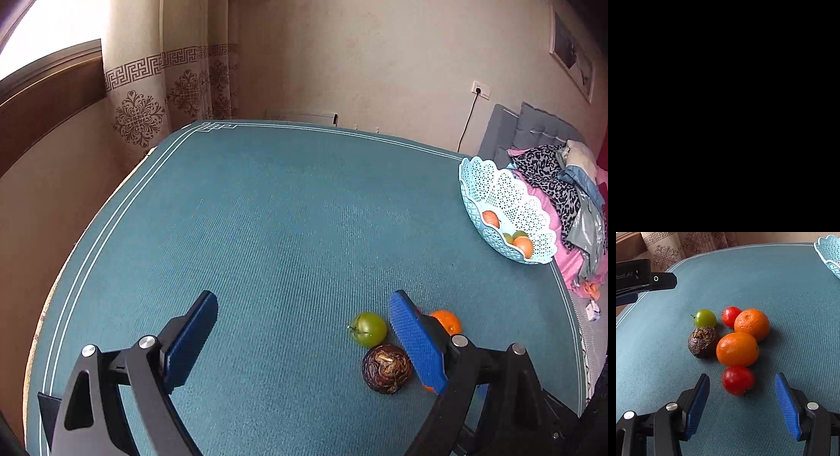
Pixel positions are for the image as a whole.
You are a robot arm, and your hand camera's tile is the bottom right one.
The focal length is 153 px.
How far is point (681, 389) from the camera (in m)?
0.156
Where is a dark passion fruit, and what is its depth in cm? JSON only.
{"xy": [702, 342], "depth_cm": 16.8}
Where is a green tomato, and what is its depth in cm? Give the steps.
Pixel: (705, 318)
Endpoints: (693, 318), (716, 318)
Size in the image = 716 − 693 = 23 px
True size ≈ 3.1 cm
Depth = focal length × true size ÷ size in the image = 153 × 3.1 ÷ 23 = 20.6 cm
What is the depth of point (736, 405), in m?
0.133
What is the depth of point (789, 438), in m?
0.101
